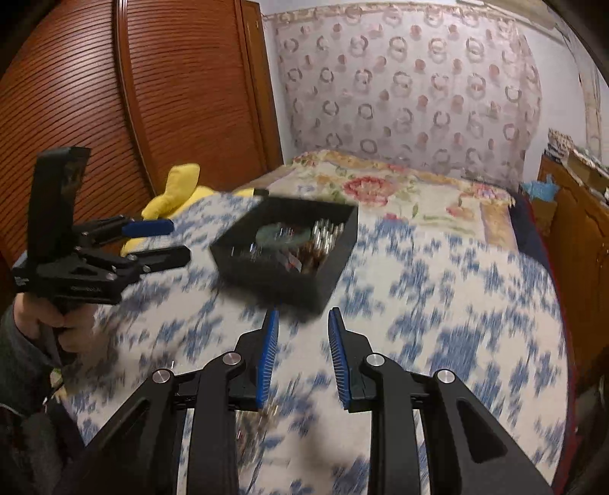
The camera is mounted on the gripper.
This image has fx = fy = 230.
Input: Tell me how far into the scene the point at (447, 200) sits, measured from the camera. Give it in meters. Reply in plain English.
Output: The distance between the lens and the point at (447, 200) is 0.906 m.
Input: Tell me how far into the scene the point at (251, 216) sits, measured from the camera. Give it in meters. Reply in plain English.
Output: The distance between the lens and the point at (251, 216) is 0.293 m.
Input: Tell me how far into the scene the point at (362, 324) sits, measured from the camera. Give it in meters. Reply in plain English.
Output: The distance between the lens and the point at (362, 324) is 0.208 m.
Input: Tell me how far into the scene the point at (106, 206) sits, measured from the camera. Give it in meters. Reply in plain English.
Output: The distance between the lens and the point at (106, 206) is 0.634 m.
